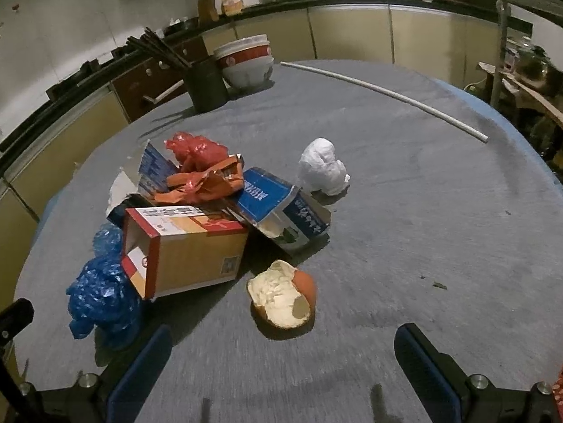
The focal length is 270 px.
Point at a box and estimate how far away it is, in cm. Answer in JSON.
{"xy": [175, 248], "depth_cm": 15.7}
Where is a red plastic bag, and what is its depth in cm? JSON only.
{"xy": [197, 152], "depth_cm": 24.1}
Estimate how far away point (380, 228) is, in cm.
21.6
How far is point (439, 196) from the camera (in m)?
0.224
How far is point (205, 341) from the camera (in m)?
0.185
